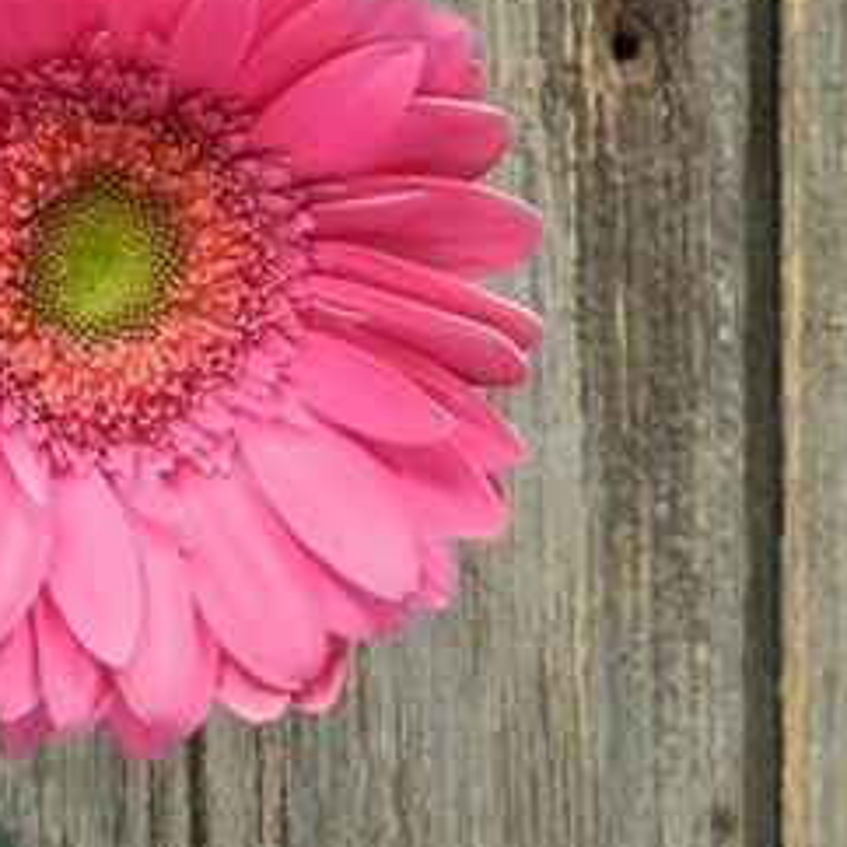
the pink flower petal at (253, 579) or the surface at (568, 169) farther away: surface at (568, 169)
the surface at (421, 351) or the surface at (117, 834) farther away: surface at (117, 834)
depth of the pink gerbera daisy (millimeters): 375
range the pink gerbera daisy at (96, 274) to the pink flower petal at (253, 579) (millimeters): 42
the flower center disc depth value (millimeters): 375
the surface at (568, 169) ↔ the flower center disc at (99, 260) distance (millimeters): 83
